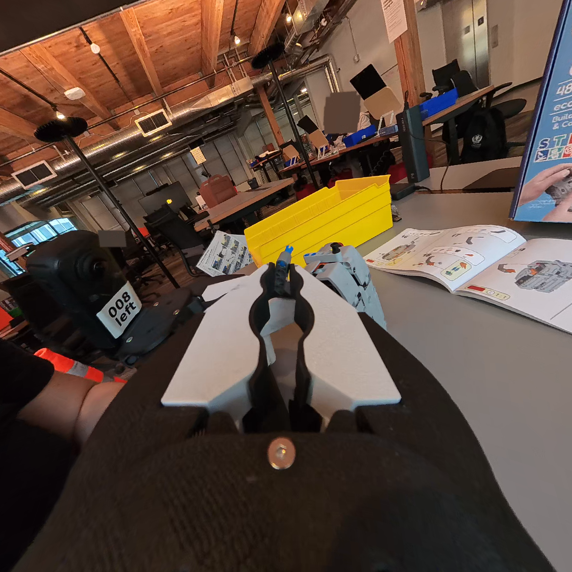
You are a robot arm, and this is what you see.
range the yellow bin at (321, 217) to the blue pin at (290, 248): 306 mm
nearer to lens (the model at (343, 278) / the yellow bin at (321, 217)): the model
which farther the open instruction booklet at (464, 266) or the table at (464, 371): the open instruction booklet
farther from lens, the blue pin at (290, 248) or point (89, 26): point (89, 26)
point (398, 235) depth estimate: 453 mm
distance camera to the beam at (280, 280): 145 mm
